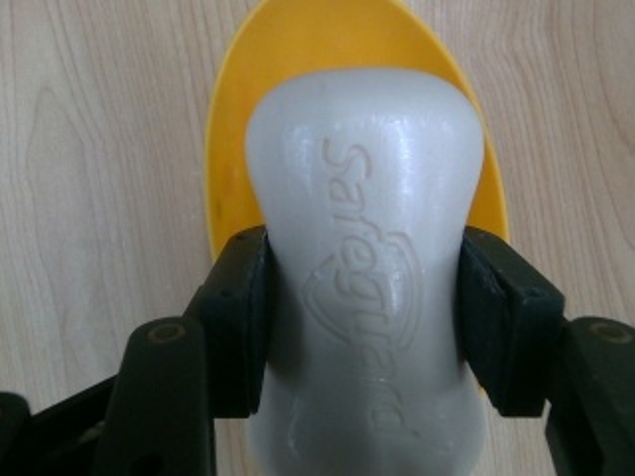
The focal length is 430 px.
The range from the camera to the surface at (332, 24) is 16.1 cm.
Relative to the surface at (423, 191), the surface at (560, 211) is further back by 8.7 cm.
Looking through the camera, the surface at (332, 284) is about 8.2 cm away.
